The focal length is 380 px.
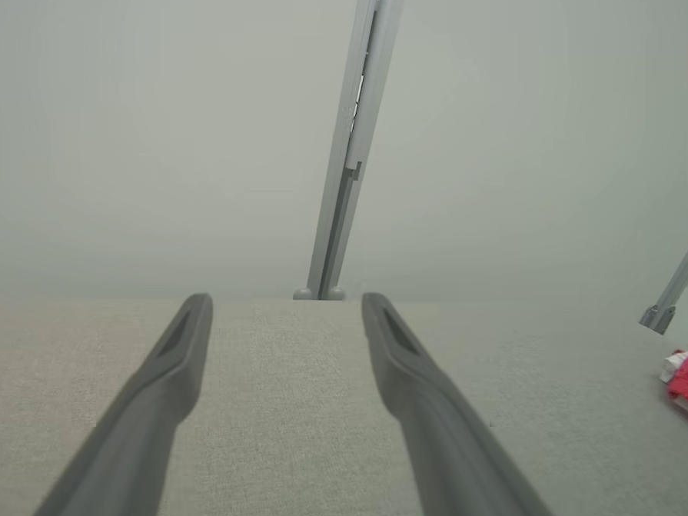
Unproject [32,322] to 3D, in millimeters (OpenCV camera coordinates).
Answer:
(-289, 60, 309)

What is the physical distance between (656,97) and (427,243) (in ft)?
1.93

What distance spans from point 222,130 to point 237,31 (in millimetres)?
150

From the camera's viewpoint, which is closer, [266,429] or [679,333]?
[266,429]

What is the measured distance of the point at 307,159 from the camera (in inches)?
27.07

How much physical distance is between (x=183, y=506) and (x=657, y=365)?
54.8cm

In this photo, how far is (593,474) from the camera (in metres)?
0.28

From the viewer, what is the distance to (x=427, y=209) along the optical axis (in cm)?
80.3

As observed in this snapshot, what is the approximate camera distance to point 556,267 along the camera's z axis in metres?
0.96

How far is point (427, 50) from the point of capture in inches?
27.57

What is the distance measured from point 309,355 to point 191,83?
48.7 centimetres

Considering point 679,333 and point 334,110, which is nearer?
point 334,110

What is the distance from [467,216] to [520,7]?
38.5 cm

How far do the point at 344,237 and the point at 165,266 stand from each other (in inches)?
13.69

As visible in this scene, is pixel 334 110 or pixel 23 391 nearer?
pixel 23 391

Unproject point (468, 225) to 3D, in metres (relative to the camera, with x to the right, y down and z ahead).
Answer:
(0.263, -0.067, 0.845)

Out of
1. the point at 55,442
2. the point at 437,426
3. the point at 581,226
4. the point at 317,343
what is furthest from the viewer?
the point at 581,226

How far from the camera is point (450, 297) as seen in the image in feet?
2.94

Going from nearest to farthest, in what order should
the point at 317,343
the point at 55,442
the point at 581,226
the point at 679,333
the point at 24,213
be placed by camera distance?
1. the point at 55,442
2. the point at 317,343
3. the point at 24,213
4. the point at 581,226
5. the point at 679,333

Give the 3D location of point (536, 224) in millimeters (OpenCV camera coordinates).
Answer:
(426, -72, 899)

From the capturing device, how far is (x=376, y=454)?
255mm

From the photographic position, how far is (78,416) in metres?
0.23

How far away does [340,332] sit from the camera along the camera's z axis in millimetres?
400
